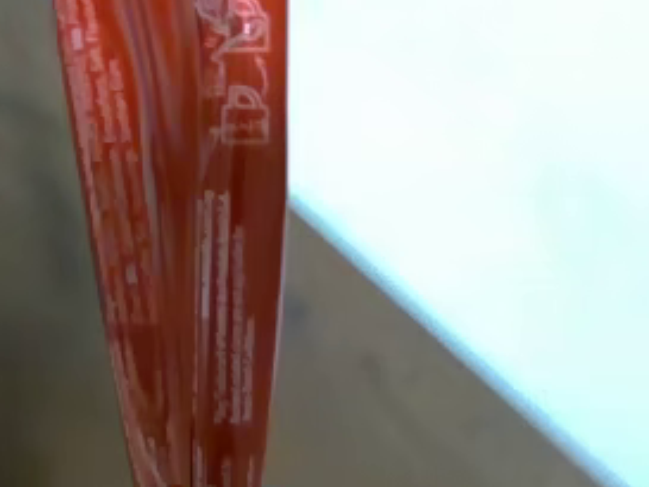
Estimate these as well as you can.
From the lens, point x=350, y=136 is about 19.0 inches away.
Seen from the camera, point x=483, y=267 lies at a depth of 21.6 inches.
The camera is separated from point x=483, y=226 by 20.7 inches.
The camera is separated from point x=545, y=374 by 24.6 inches.
